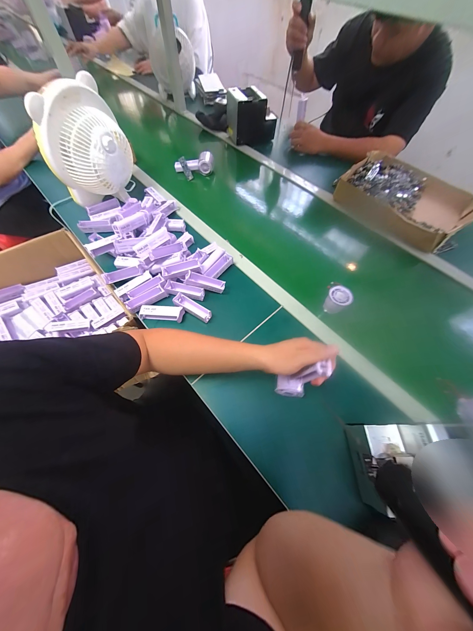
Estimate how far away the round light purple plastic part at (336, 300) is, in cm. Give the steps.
Endpoints: (324, 299), (353, 299)
Actual size ≈ 7.4 cm
Apparent size = 353 - 324 = 29 px
Focal length ≈ 210 px
Distance from the camera = focal length * actual size / apparent size = 210 * 7.4 / 29 = 53.6 cm
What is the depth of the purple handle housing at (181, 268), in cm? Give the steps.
Endpoints: (162, 275), (200, 265)
Actual size ≈ 10.2 cm
Apparent size = sqrt((200 - 162)^2 + (275 - 265)^2) = 39 px
Distance from the camera = focal length * actual size / apparent size = 210 * 10.2 / 39 = 54.9 cm
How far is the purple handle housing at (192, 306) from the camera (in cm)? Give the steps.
Endpoints: (174, 297), (210, 318)
Actual size ≈ 10.7 cm
Apparent size = sqrt((210 - 174)^2 + (318 - 297)^2) = 42 px
Distance from the camera = focal length * actual size / apparent size = 210 * 10.7 / 42 = 53.5 cm
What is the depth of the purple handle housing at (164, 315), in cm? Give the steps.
Endpoints: (139, 311), (183, 315)
Actual size ≈ 11.2 cm
Apparent size = sqrt((183 - 139)^2 + (315 - 311)^2) = 44 px
Distance from the camera = focal length * actual size / apparent size = 210 * 11.2 / 44 = 53.5 cm
